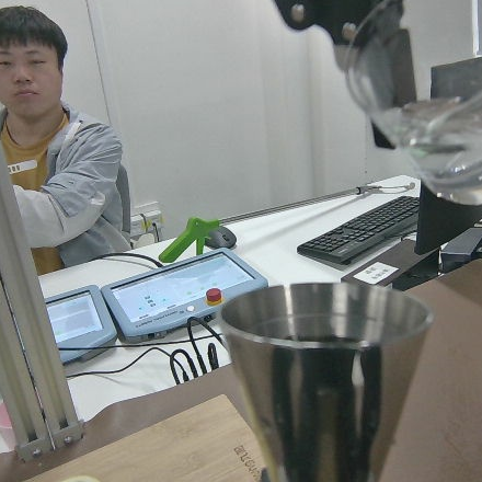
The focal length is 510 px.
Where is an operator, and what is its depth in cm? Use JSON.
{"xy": [39, 164], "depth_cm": 125.6}
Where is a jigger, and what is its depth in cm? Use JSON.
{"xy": [323, 383], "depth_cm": 9.6}
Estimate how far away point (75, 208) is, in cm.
119.2
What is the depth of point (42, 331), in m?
0.519
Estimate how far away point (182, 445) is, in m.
0.544
